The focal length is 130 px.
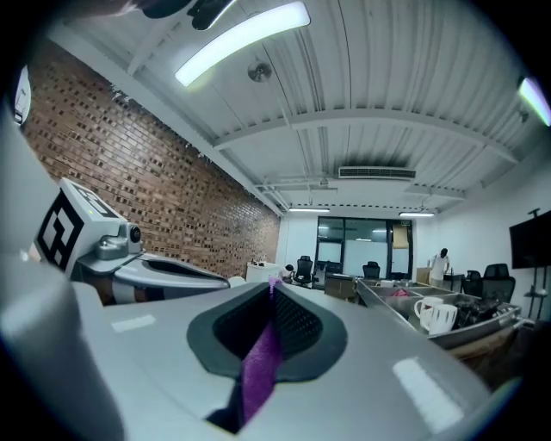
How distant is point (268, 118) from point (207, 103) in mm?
981

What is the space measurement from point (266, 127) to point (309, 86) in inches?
33.07

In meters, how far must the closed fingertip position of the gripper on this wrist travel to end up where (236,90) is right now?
2.08

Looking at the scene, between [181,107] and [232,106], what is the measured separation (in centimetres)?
96.7

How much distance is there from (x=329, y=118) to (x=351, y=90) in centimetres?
47.9

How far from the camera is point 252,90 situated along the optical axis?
4.515 ft

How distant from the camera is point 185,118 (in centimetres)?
172.9

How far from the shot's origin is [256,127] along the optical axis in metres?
1.90

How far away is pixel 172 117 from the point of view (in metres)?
1.52

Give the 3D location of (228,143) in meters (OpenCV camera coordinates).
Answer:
(-0.866, -1.026, 2.117)

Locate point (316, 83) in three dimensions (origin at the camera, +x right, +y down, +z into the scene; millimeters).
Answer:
(480, -1446, 1218)

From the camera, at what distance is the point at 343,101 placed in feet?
4.40

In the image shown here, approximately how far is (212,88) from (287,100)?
1.08 meters

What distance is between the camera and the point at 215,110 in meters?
1.70

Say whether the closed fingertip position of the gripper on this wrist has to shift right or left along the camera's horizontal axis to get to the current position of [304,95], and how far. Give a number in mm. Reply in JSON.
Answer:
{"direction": "right", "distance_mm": 363}

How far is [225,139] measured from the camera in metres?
2.13

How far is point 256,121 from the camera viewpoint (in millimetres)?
1871

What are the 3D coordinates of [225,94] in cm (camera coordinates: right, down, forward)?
(-72.1, -149.9, 143.9)

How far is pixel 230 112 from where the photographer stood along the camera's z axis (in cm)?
172.5

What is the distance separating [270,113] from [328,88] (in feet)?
2.87

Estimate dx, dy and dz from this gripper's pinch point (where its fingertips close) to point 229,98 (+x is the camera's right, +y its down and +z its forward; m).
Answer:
(-0.679, -1.522, 1.401)
